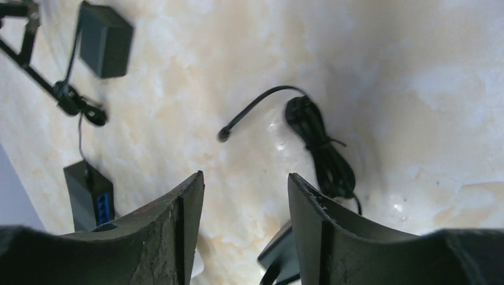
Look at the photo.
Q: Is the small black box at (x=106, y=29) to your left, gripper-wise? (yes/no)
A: yes
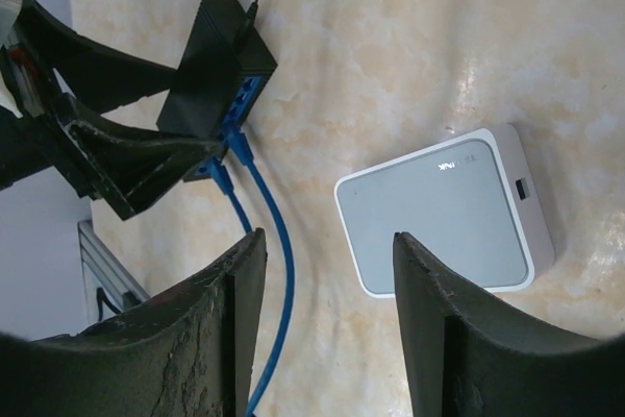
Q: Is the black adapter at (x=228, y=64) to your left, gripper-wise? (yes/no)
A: yes
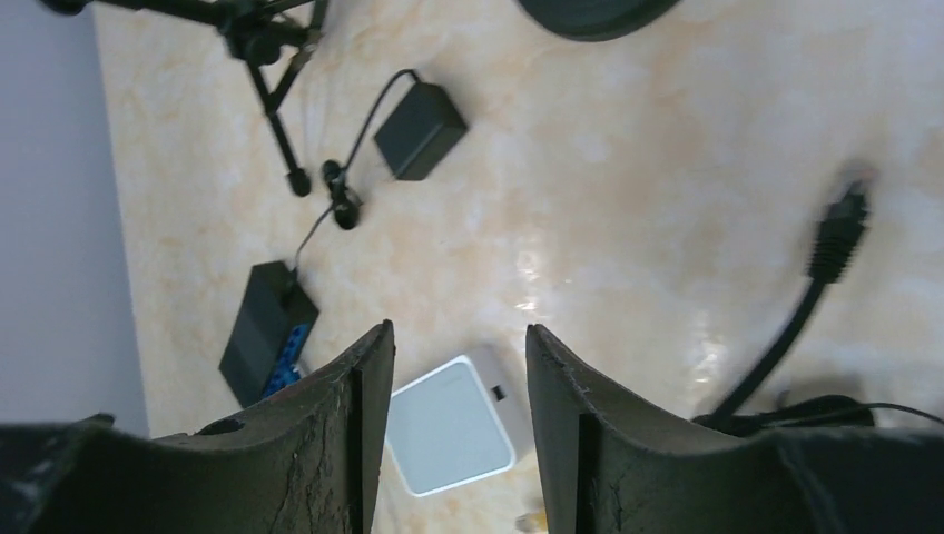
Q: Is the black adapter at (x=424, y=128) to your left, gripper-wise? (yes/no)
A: yes
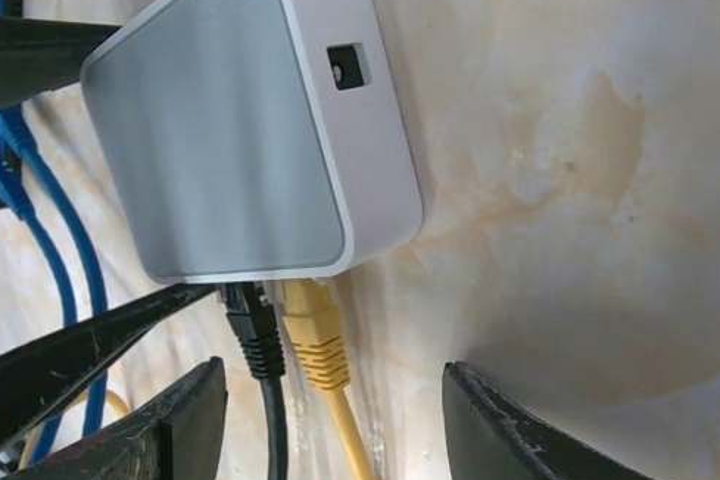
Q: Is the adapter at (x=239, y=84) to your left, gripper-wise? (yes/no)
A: yes
